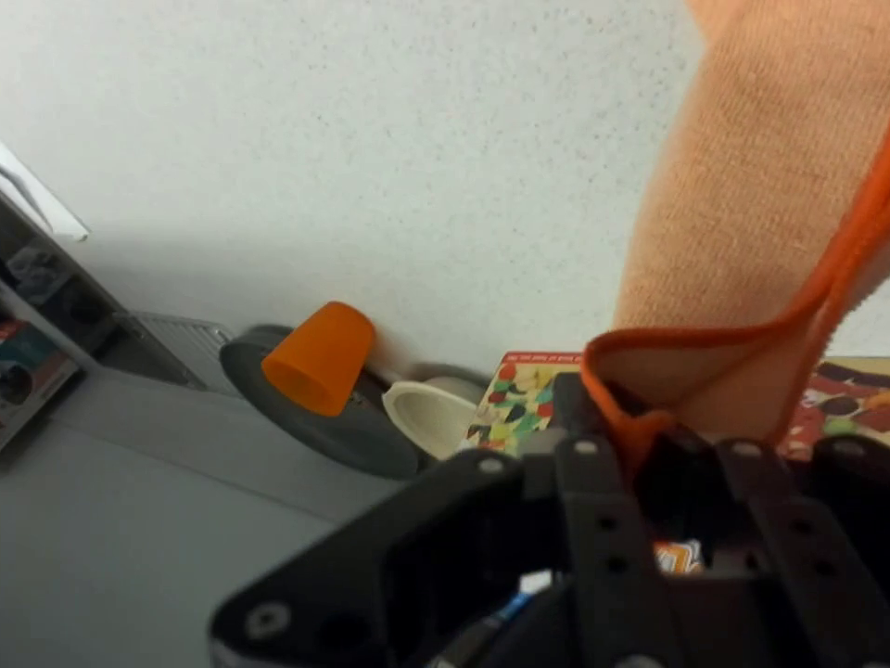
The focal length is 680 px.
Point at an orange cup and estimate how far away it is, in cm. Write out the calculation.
Pixel: (314, 363)
Opposite edges: (292, 400), (354, 308)
Size in pixels = √((354 - 292)² + (400 - 308)²) = 111 px
Actual size ≈ 9.8 cm
Depth = focal length · actual size / size in pixels = 680 · 9.8 / 111 = 60.0 cm
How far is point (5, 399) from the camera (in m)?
1.149
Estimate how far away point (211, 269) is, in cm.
66.7
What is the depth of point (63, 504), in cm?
102.2
